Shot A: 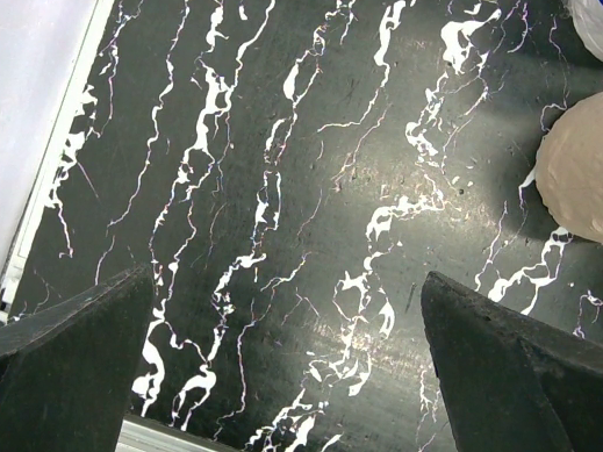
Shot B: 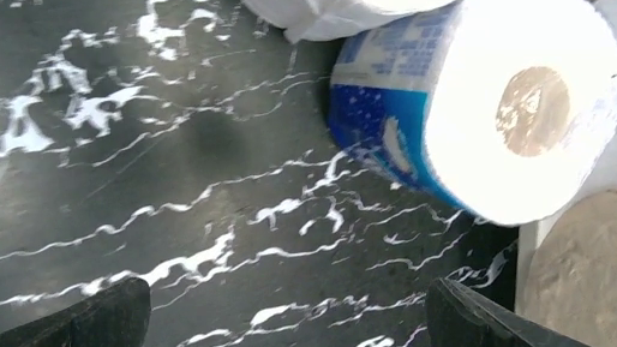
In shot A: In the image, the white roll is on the right.
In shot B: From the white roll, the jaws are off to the left as seen in the photo.
